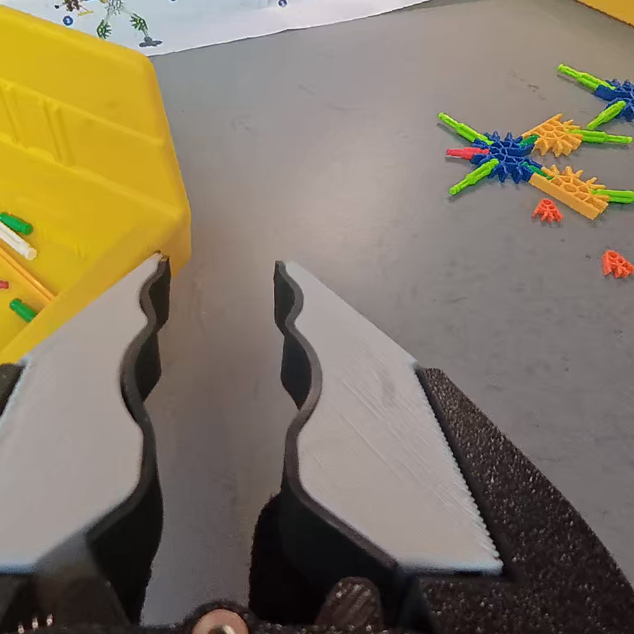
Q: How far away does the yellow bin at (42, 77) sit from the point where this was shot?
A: 16.5 centimetres
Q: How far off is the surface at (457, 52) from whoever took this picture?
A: 37.8 centimetres
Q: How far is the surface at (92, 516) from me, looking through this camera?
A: 6.4 centimetres
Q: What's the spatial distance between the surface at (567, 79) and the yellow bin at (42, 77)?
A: 33.6 centimetres
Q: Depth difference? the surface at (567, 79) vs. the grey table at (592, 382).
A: 14.1 centimetres
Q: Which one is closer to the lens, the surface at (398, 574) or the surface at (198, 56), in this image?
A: the surface at (398, 574)
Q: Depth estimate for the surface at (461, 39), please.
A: 39.2 centimetres
